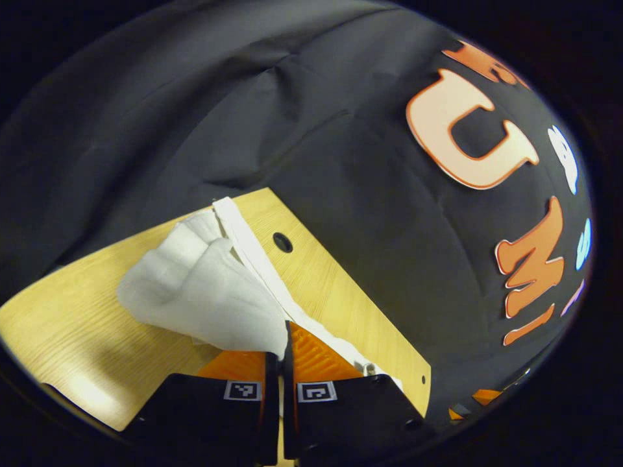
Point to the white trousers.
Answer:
(203, 295)

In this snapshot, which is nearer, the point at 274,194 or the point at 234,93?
the point at 234,93

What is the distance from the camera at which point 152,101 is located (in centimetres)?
25.8

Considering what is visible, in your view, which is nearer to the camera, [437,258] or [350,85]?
[350,85]

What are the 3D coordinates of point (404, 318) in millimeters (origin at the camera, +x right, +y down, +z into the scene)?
(325, 316, 599)

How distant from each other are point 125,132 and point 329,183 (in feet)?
1.719

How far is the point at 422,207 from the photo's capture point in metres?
0.436

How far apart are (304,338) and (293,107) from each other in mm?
499

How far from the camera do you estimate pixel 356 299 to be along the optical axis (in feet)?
1.738

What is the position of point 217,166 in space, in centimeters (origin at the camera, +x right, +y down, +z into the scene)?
(-22.1, -18.8, 44.1)

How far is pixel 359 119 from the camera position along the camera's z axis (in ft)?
1.286

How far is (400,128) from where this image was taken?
0.372m

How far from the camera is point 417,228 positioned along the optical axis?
1.518 ft

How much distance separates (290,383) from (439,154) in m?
0.489

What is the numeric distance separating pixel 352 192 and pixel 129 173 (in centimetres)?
59.8

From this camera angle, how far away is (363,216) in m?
0.505

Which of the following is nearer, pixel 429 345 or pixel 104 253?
pixel 104 253

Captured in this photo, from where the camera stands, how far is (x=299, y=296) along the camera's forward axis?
0.364 metres

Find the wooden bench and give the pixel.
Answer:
[60,324]
